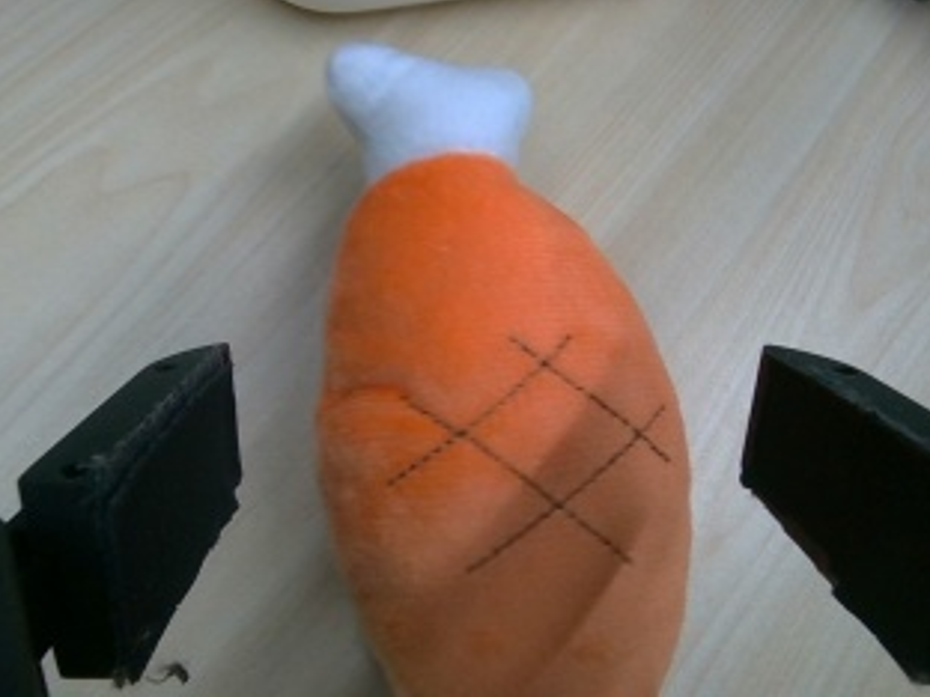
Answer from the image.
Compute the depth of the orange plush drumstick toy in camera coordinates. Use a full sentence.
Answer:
From the lens, the orange plush drumstick toy is about 11.3 cm away.
